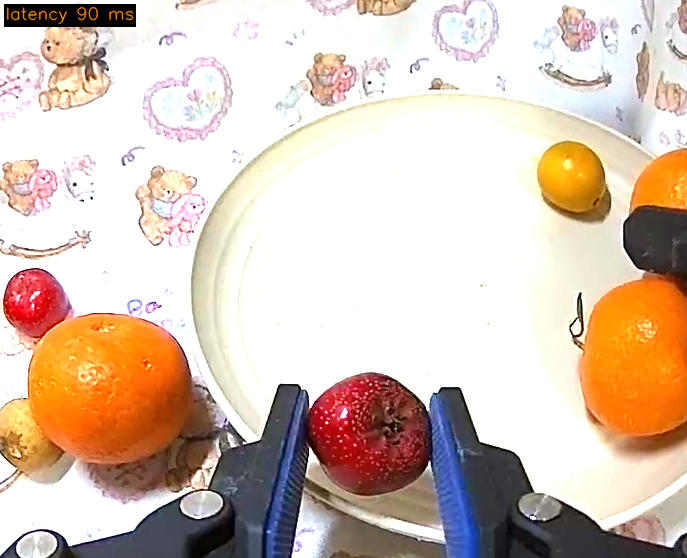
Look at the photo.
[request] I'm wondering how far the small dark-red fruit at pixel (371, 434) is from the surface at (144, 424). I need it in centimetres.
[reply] 6.7cm
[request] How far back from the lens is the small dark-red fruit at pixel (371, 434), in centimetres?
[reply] 10.5cm
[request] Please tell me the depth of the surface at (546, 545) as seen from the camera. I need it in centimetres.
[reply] 6.6cm
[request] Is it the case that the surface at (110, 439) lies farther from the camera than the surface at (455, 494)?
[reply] Yes
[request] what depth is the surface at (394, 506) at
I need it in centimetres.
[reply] 13.0cm
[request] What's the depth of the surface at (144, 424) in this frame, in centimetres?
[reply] 13.6cm
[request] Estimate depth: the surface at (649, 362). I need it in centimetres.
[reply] 12.4cm
